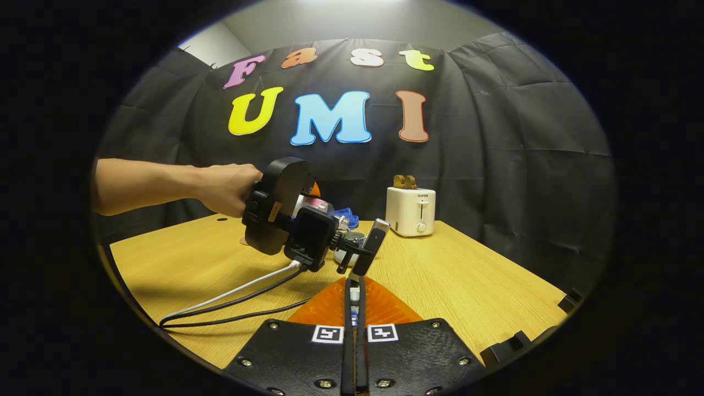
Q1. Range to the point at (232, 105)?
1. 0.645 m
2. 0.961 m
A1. 1

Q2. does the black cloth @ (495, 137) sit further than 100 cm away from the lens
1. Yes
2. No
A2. 2

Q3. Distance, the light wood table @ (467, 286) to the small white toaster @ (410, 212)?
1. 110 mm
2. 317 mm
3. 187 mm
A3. 2

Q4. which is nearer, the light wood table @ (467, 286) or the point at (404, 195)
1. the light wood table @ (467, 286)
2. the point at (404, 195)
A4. 1

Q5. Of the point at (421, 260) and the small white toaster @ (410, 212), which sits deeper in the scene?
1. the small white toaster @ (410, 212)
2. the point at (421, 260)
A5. 1

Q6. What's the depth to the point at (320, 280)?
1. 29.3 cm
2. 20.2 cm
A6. 1

